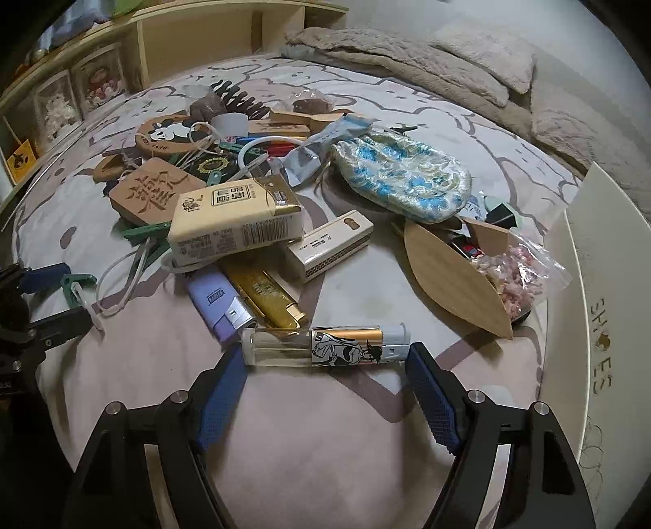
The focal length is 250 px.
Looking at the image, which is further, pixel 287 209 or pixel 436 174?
pixel 436 174

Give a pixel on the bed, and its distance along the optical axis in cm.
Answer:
(309, 439), 9.6 cm

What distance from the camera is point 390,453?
93mm

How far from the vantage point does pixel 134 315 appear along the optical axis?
0.12m

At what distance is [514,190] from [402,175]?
0.23 meters

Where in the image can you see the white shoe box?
(601, 325)

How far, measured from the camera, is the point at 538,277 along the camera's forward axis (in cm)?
12.1

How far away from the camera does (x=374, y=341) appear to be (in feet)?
0.36

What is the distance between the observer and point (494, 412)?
0.06 m

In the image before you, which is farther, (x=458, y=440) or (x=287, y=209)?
(x=287, y=209)

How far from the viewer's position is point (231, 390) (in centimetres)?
9.2

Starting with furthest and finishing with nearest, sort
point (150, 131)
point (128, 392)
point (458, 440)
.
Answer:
point (150, 131) > point (128, 392) > point (458, 440)

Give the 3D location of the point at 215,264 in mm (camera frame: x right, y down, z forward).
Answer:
(-68, -10, 141)

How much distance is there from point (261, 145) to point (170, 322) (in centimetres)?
19.6

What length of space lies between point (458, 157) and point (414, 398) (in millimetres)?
315

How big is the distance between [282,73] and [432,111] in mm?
425

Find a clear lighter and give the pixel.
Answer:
(325, 345)

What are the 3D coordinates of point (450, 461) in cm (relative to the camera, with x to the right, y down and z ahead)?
(6.0, 8.9, 8.9)

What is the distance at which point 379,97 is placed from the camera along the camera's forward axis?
1.423ft

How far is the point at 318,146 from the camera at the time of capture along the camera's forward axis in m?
0.19
